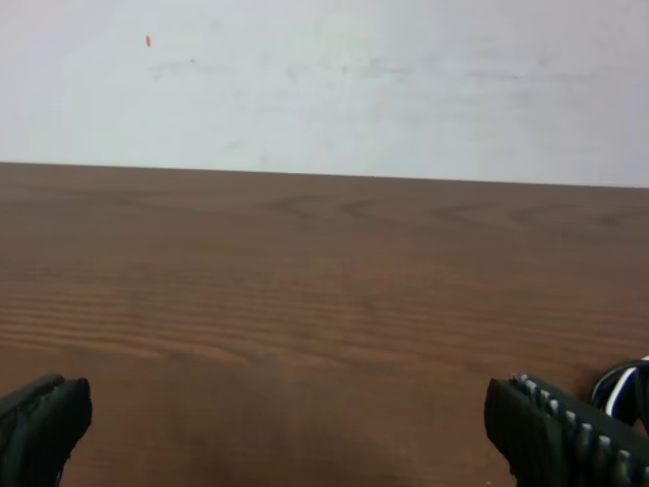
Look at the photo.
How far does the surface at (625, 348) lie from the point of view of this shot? About 365 mm
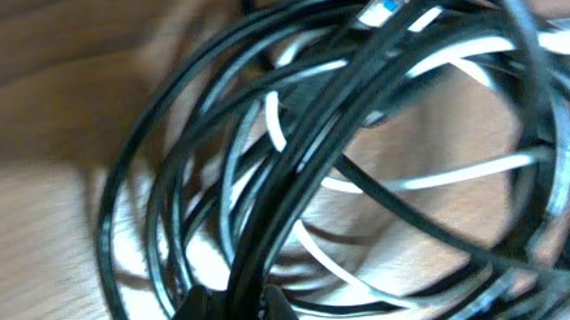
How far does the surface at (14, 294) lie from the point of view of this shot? About 119 mm
